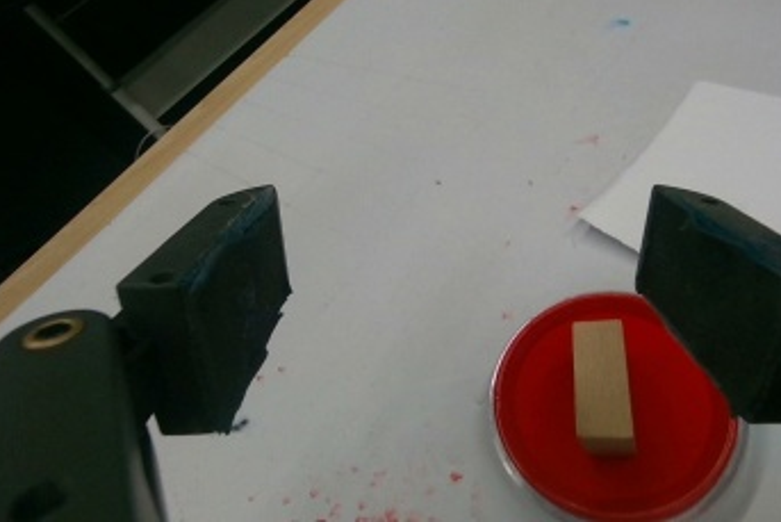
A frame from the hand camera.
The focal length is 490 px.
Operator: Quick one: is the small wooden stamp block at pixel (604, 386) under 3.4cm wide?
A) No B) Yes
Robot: B
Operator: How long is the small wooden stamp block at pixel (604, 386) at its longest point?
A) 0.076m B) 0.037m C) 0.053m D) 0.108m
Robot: B
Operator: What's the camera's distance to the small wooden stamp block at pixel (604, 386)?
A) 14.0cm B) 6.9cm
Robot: A
